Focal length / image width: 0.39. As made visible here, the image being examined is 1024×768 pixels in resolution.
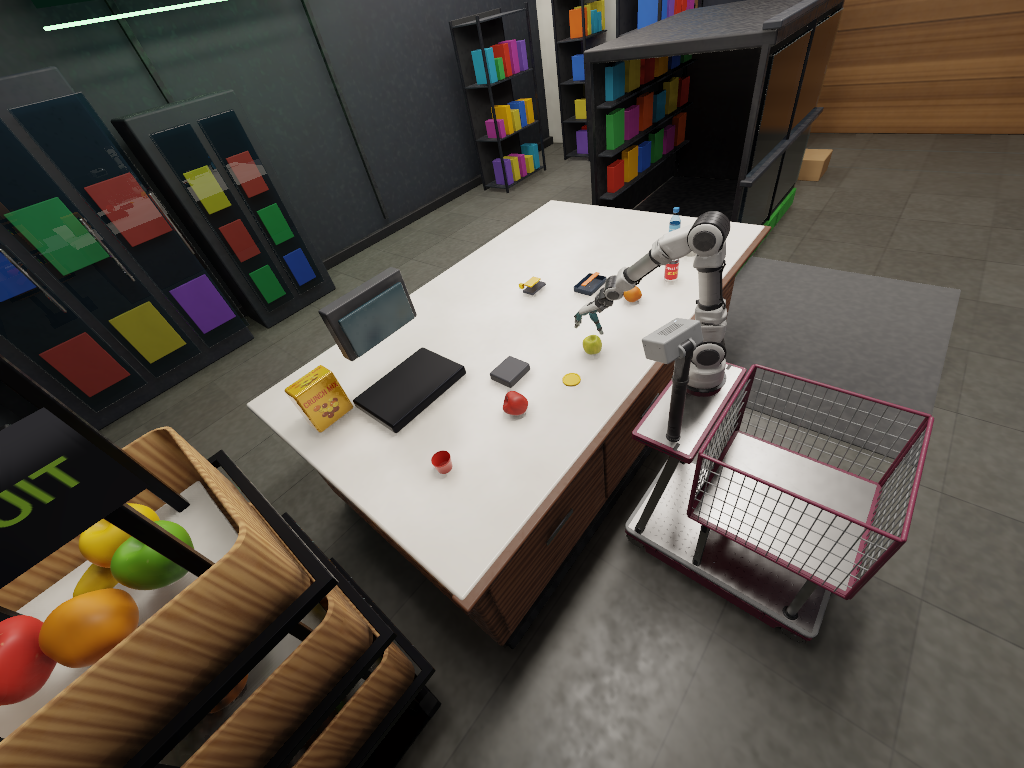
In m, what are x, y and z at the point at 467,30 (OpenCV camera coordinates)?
(-0.548, -4.351, 5.208)

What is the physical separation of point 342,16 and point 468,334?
457.2 centimetres

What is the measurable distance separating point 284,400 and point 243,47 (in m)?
4.01

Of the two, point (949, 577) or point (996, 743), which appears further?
point (949, 577)

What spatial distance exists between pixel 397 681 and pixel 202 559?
33.70 inches

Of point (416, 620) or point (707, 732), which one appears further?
point (416, 620)

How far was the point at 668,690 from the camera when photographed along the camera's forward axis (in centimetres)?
166.2

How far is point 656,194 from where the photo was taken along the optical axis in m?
4.59

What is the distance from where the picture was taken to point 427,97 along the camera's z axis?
5.47 m

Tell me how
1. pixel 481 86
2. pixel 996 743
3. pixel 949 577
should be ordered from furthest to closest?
pixel 481 86
pixel 949 577
pixel 996 743

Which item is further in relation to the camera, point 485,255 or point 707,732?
point 485,255

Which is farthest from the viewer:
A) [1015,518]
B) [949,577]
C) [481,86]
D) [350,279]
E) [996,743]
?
[481,86]

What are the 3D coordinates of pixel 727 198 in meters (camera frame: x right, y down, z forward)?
(2.148, -1.849, 4.218)

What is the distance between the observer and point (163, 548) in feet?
2.52

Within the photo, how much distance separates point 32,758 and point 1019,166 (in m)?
7.17

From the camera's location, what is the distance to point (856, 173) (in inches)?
181.50

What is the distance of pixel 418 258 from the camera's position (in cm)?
498.3

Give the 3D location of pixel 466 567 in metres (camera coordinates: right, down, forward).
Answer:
(-0.135, 0.543, 1.253)

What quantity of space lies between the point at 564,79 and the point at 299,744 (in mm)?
7376

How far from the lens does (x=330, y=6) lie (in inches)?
170.75

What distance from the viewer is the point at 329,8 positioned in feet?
14.23

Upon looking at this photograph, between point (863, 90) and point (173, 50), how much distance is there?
7.35 meters

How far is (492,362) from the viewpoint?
1930 millimetres
